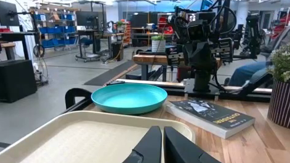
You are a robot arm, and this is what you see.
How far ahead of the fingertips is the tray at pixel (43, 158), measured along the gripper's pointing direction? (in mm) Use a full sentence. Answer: Counting only the direction the gripper points, the tray at pixel (43, 158) is ahead of the jaw tips by 234 mm.
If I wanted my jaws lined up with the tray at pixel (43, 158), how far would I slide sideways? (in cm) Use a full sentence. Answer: I need to move sideways to line up with the tray at pixel (43, 158), and the move is 22.0 cm left.
